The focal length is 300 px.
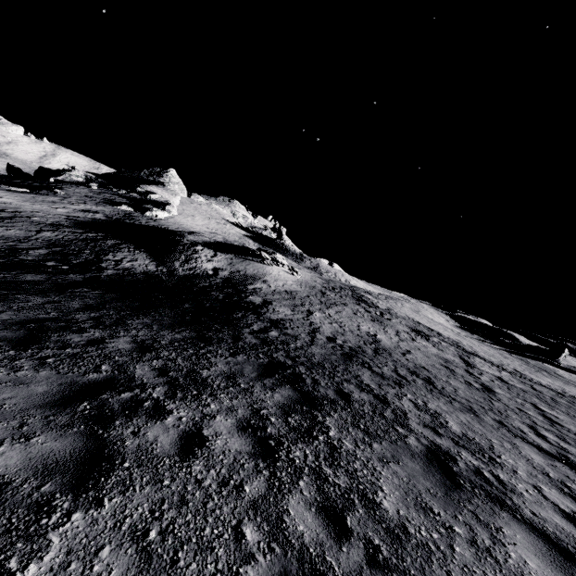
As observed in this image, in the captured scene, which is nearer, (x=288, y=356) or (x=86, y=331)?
(x=86, y=331)

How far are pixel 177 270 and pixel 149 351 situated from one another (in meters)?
16.2

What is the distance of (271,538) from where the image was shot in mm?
2863

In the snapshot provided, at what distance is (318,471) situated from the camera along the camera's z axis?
13.3ft

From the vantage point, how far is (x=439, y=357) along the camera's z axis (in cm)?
1572

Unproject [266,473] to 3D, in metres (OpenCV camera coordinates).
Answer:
(-0.27, 2.36, 3.75)

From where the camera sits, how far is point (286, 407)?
5755 millimetres

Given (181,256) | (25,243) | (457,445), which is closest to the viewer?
(457,445)

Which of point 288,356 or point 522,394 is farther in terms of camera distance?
point 522,394

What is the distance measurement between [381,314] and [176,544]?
25.6m

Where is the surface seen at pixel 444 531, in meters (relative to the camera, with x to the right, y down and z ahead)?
(1.88, 2.91, 3.54)

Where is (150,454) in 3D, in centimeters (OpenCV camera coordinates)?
(-166, 201, 358)

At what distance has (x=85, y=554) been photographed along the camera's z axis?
232 centimetres

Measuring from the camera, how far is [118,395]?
468 centimetres

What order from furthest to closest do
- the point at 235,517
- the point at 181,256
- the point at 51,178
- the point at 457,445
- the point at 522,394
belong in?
the point at 51,178 → the point at 181,256 → the point at 522,394 → the point at 457,445 → the point at 235,517

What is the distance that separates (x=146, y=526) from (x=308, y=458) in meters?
2.28

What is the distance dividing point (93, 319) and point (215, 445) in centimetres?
656

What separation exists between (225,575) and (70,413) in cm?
292

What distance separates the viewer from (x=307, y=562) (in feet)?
8.89

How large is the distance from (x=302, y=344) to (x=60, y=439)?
8.32 m

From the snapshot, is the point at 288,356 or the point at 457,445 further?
the point at 288,356

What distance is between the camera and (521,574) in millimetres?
3197

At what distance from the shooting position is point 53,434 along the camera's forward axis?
350 centimetres
